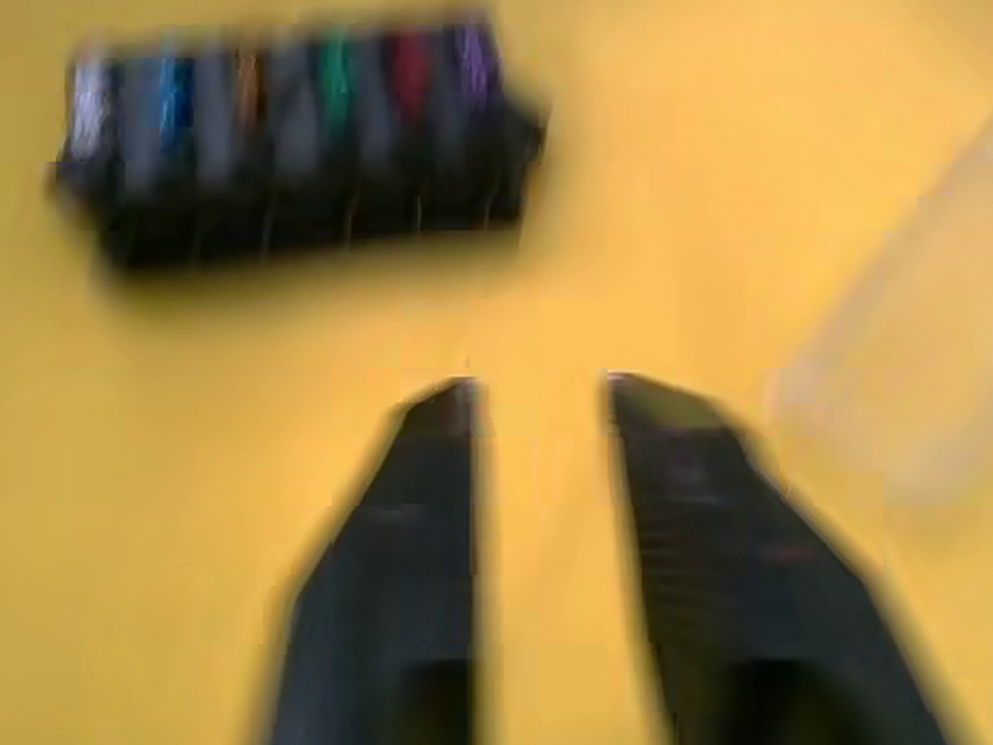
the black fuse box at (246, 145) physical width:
5 centimeters
